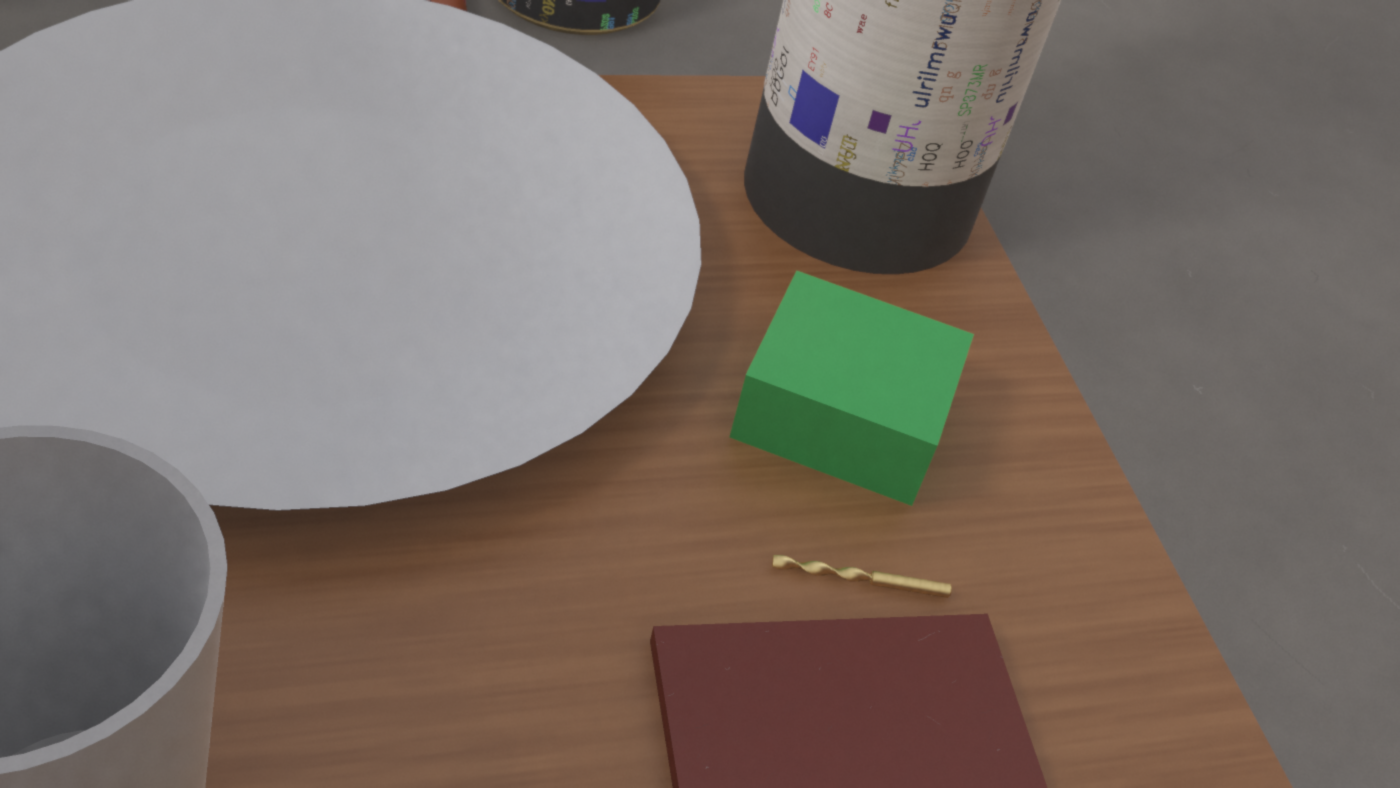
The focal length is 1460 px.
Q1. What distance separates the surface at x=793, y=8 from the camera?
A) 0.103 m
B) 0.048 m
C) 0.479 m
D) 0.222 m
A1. C

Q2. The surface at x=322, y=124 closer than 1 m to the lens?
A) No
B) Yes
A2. B

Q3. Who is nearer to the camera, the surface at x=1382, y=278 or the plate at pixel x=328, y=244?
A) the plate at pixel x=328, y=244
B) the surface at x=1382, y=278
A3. A

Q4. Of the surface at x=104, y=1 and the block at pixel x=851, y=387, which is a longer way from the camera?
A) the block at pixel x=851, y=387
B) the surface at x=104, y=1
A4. B

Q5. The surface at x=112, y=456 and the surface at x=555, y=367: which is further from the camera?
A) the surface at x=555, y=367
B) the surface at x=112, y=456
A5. A

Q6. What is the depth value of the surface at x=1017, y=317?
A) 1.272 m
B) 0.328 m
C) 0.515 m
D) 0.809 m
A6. C

